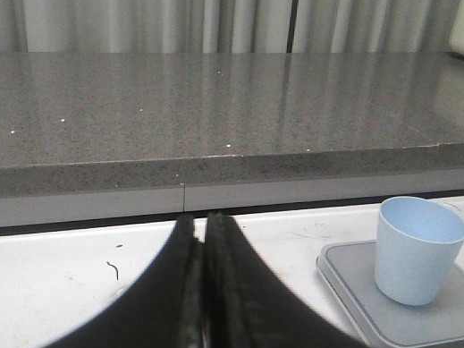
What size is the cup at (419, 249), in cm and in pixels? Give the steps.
True size ~ 10.1 cm
Edges: (413, 304), (426, 199)
Apparent size = sqrt((426 - 413)**2 + (304 - 199)**2) = 106 px
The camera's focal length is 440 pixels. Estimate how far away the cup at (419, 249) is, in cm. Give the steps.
Distance from the camera = focal length * true size / apparent size = 440 * 10.1 / 106 = 41.9 cm
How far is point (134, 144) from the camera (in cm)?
59.8
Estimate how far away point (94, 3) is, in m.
1.086
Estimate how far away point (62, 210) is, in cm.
56.7
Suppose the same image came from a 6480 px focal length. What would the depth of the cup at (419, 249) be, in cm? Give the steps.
Distance from the camera = focal length * true size / apparent size = 6480 * 10.1 / 106 = 617.4 cm
